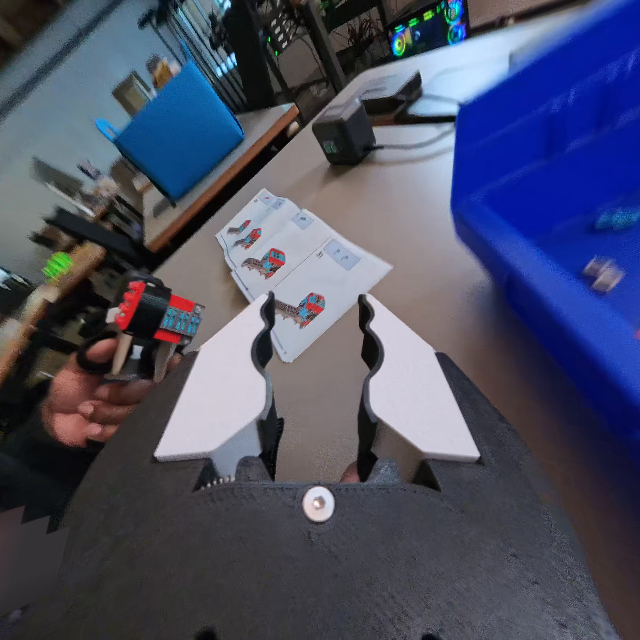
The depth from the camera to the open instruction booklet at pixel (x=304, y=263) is 0.306 meters.
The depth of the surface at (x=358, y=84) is 0.558 meters.
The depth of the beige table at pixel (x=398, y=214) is 0.276 meters.
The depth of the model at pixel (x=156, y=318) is 0.177 meters.
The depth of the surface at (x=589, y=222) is 0.170 meters.
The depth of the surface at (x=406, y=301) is 0.215 meters.
